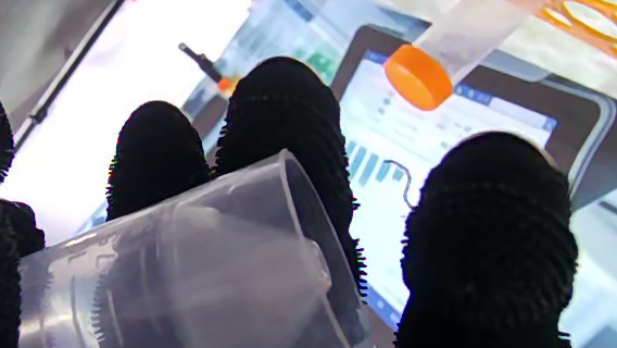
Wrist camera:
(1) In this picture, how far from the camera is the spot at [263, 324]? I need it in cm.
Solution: 10.1 cm
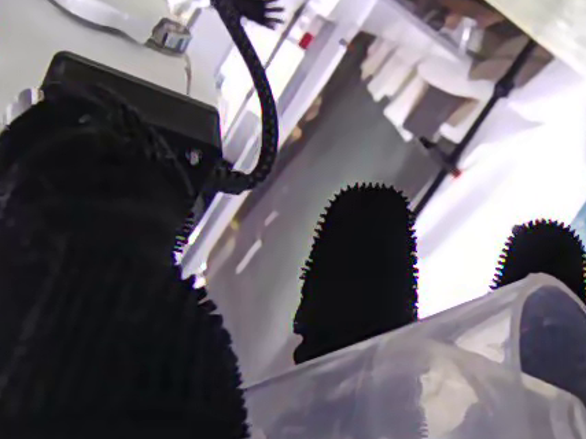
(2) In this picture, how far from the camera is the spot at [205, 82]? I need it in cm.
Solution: 29.3 cm
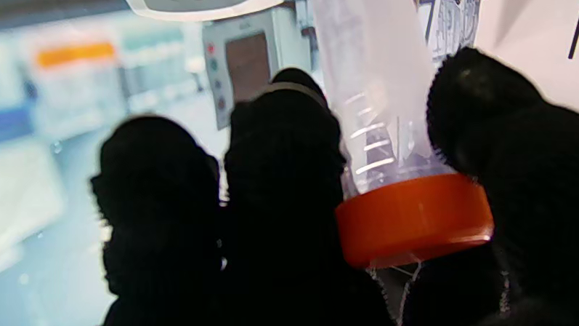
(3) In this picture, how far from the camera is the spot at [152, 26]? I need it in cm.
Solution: 74.7 cm
